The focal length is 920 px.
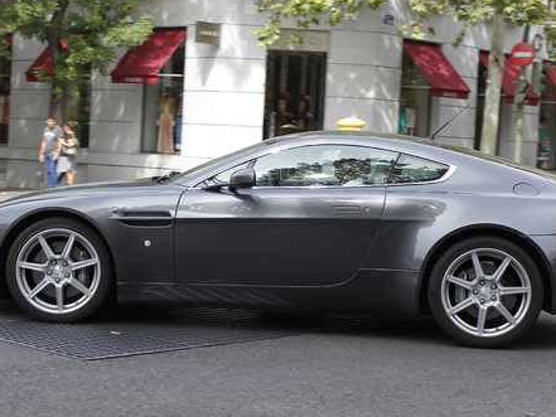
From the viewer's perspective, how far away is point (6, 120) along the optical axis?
2732 centimetres

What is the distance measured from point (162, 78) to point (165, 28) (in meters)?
1.33

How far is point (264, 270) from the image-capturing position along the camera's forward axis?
5960 millimetres

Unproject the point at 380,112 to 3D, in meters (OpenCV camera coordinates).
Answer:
(2.65, -2.49, 23.88)

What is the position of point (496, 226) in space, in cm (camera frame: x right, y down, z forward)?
(137, 11, 579)

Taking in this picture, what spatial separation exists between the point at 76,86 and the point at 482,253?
64.7 feet

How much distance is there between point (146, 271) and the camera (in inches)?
237

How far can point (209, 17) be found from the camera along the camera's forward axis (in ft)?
77.0

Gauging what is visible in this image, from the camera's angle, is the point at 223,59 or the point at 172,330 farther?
the point at 223,59

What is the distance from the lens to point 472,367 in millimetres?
5411

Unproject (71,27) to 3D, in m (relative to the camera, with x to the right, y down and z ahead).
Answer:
(-5.14, -4.51, 22.89)

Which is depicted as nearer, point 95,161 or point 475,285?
point 475,285

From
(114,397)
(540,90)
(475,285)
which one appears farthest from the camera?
(540,90)

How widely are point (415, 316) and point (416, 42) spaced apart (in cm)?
1970

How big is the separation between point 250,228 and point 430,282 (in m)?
1.20

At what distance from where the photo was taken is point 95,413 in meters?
4.27

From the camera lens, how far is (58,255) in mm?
6149

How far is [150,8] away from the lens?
24.3m

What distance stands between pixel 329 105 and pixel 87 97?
695 cm

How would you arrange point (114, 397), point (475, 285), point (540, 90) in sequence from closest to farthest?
point (114, 397) → point (475, 285) → point (540, 90)

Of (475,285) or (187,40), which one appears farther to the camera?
(187,40)

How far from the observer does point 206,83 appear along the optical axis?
2353 cm

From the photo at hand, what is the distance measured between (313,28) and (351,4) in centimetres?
220
